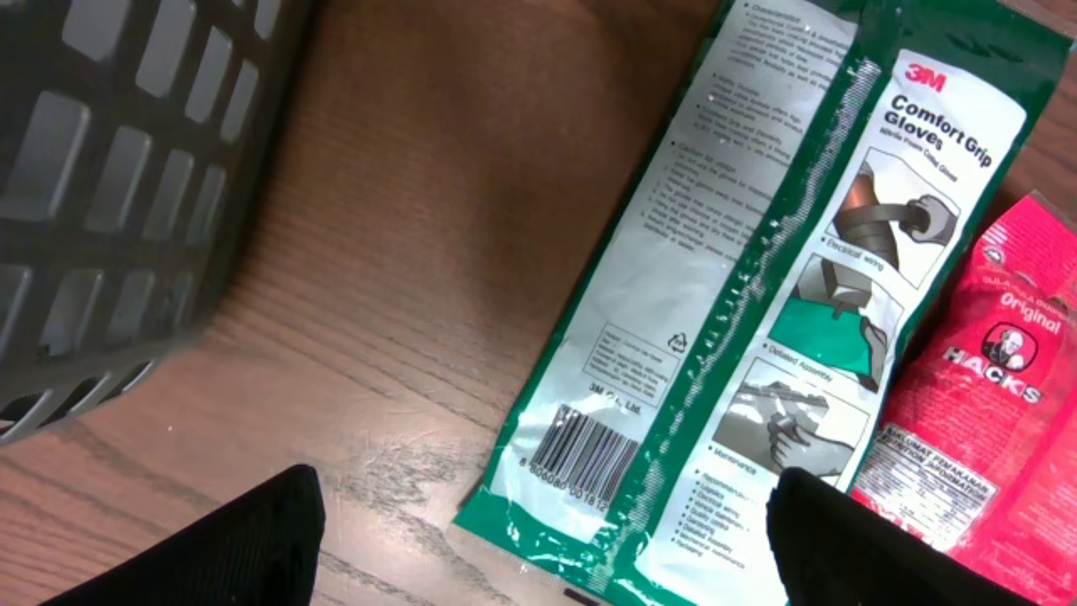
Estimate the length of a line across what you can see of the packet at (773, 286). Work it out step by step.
True size ~ 12.5 cm
Edges: (623, 209), (900, 352)
Size in the image = sqrt((900 - 623)**2 + (352 - 209)**2) = 312 px
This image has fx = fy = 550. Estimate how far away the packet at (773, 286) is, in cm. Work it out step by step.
Depth = focal length * true size / size in the image = 550 * 12.5 / 312 = 22.0 cm
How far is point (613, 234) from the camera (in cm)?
22.5
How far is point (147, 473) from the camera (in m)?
0.229
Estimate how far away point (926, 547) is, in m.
0.066
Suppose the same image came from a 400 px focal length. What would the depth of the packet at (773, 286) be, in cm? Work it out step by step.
Depth = focal length * true size / size in the image = 400 * 12.5 / 312 = 16.0 cm
